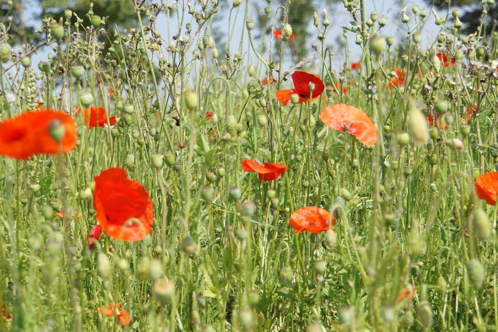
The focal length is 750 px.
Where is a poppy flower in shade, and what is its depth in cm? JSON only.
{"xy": [122, 206], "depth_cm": 60.0}
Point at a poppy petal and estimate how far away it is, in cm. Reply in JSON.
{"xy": [351, 121], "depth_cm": 72.0}
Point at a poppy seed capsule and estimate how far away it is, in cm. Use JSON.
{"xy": [482, 225], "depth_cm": 52.3}
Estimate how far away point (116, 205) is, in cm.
59.9
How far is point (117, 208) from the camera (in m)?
0.598
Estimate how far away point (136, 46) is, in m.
0.834
